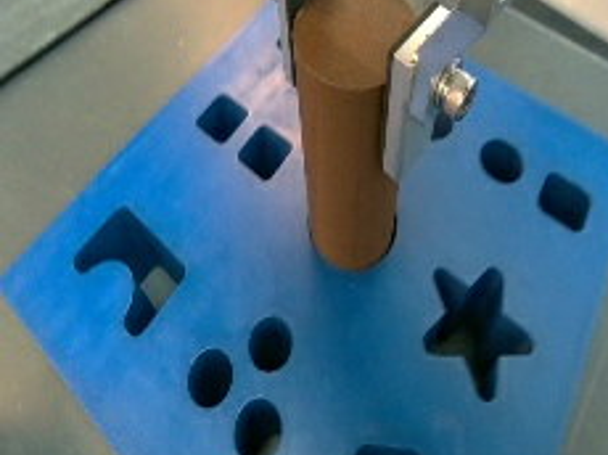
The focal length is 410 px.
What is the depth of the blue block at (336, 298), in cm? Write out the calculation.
Real span ~ 24.5 cm
Edge pixels: (62, 216), (581, 373)
Apparent span = sqrt((581 - 62)**2 + (373 - 216)**2) = 542 px
Depth = focal length * real span / apparent span = 410 * 24.5 / 542 = 18.5 cm
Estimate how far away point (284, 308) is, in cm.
18.3
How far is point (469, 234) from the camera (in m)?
0.197
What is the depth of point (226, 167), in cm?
21.8
